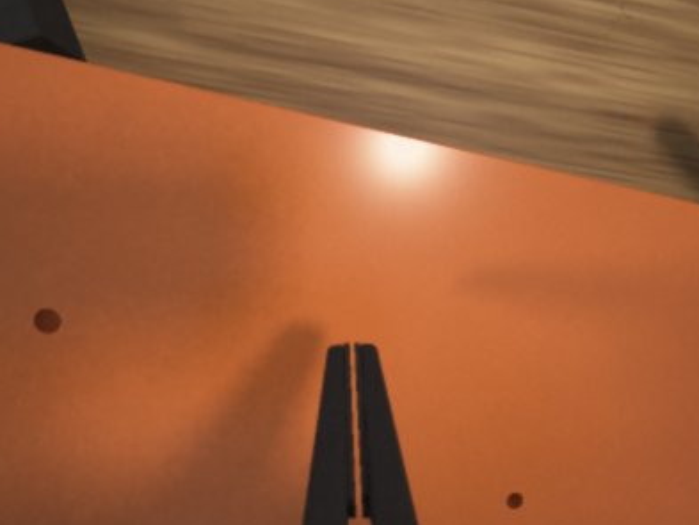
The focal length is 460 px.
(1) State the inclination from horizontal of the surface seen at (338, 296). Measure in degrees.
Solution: 0 deg.
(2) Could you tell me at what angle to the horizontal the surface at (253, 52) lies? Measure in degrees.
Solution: 0 deg.
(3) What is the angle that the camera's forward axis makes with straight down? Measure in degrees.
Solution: 12 deg.
